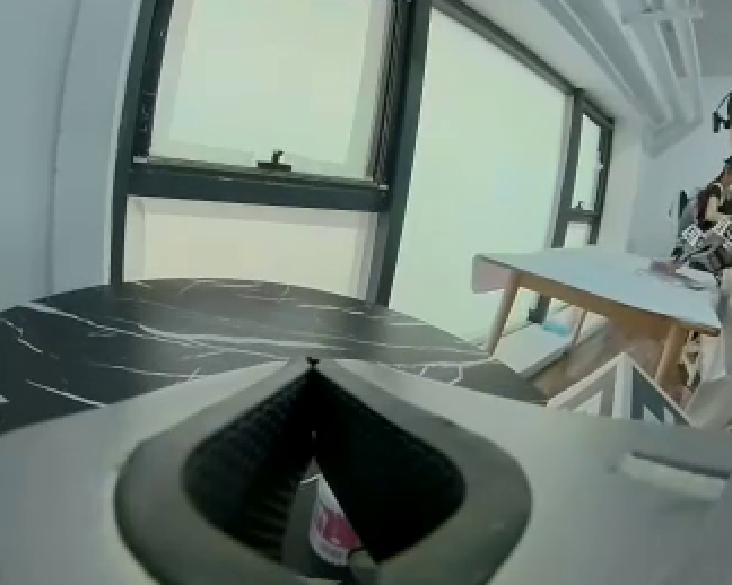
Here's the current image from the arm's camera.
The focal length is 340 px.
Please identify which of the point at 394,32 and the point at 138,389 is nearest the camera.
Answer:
the point at 138,389
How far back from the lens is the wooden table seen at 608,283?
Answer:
42.9 inches
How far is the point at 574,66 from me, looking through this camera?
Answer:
62.7 inches
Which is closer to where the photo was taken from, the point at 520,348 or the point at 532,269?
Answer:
the point at 532,269
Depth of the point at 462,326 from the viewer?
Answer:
75.9 inches
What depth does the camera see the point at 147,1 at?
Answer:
20.0 inches
